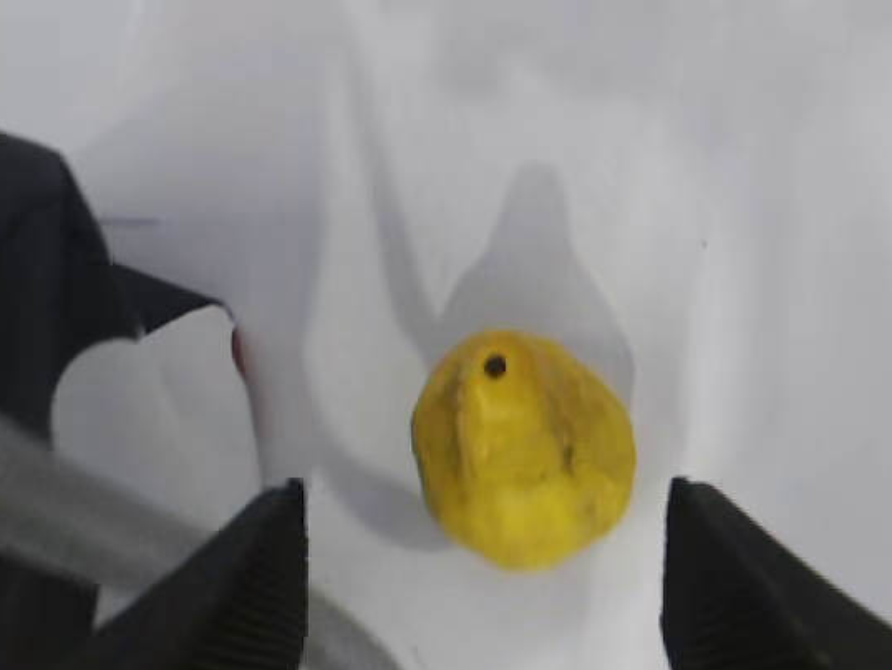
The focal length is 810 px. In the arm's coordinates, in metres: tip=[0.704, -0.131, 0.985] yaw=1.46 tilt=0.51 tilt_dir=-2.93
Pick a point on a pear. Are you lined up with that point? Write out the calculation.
Pear: at (521, 445)
Going straight down, the gripper lands at: (537, 480)
Offset right in the image ~ -0.003 m
Offset up in the image ~ 0.010 m
Image right, in the arm's axes = (cos(yaw), sin(yaw)) = (cos(1.46), sin(1.46)) = (0.111, 0.994)
Image up, in the arm's axes = (-sin(yaw), cos(yaw)) = (-0.994, 0.111)
Move = offset right * image right + offset up * image up = -0.003 * (0.111, 0.994) + 0.010 * (-0.994, 0.111) = (-0.010, -0.002) m
Goal = tip + move = (0.704, -0.131) + (-0.010, -0.002) = (0.694, -0.133) m
Length of the move = sqrt((-0.010)**2 + (-0.002)**2) = 0.010 m
Lined up (within 0.02 m)? 0.010 < 0.02, so yes
